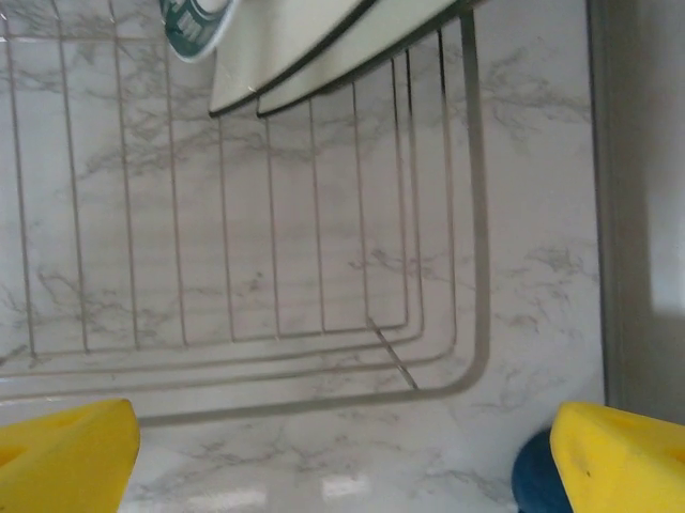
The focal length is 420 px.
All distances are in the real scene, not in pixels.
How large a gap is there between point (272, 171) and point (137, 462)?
0.737 ft

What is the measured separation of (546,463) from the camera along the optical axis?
11.92 inches

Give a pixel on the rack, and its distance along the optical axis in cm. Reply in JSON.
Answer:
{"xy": [268, 267], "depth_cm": 30.1}

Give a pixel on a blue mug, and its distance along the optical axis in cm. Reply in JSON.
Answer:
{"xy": [533, 481], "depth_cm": 30.3}

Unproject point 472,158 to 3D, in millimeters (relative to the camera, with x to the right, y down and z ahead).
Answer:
(99, -77, 320)

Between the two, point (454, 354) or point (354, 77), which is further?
point (454, 354)

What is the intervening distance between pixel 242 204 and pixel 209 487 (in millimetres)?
204

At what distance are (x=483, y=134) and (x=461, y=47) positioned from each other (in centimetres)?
6.7

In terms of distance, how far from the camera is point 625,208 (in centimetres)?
35.5

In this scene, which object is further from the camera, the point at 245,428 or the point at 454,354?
the point at 454,354

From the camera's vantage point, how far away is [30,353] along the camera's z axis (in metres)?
0.279

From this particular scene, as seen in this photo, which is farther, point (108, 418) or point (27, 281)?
point (27, 281)

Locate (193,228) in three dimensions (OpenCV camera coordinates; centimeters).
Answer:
(-10.4, -2.2, 29.3)

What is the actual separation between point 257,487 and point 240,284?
0.487 ft

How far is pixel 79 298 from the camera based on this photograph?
284 millimetres

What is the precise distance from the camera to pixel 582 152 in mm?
333

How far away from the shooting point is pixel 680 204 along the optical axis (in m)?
0.326

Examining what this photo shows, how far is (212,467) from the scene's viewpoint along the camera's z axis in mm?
299

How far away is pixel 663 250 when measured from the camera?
1.119 feet
